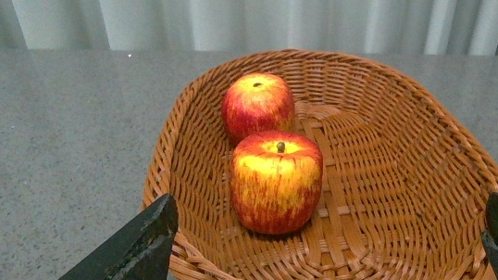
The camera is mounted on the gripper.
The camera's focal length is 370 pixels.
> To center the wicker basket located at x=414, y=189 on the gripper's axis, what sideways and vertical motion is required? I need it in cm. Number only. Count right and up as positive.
[9.5, -13.7]
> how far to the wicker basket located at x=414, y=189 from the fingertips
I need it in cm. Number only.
23.4
